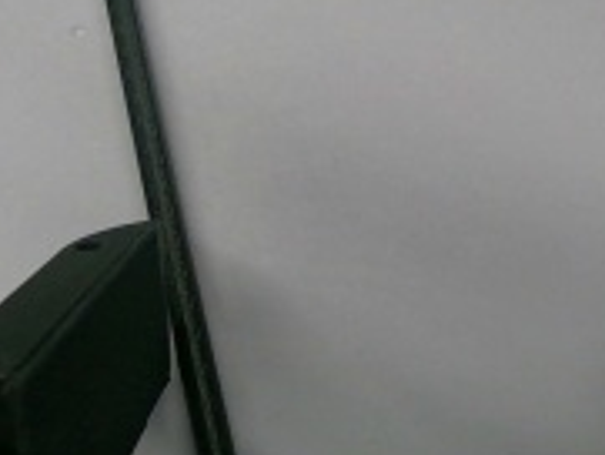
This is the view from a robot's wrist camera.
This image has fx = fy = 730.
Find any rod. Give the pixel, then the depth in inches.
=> <152, 172>, 4.8 inches
